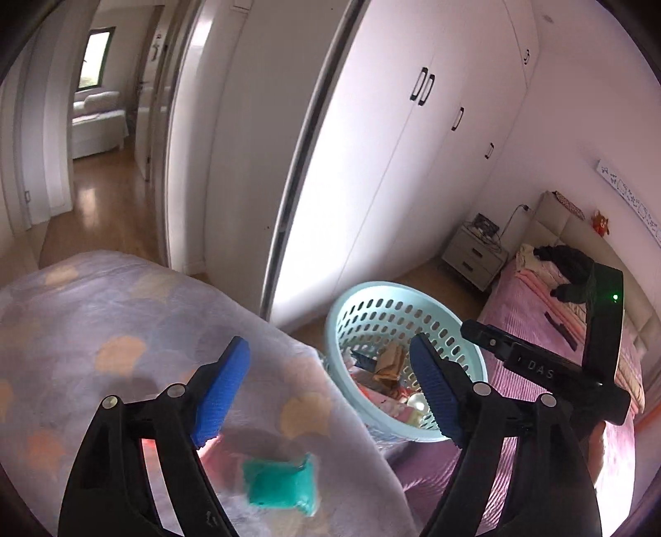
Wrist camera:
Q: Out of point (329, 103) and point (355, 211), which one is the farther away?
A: point (355, 211)
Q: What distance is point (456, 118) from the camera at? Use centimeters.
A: 86.6
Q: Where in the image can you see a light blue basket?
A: (372, 298)
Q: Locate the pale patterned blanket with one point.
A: (124, 322)
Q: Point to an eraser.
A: No eraser visible.
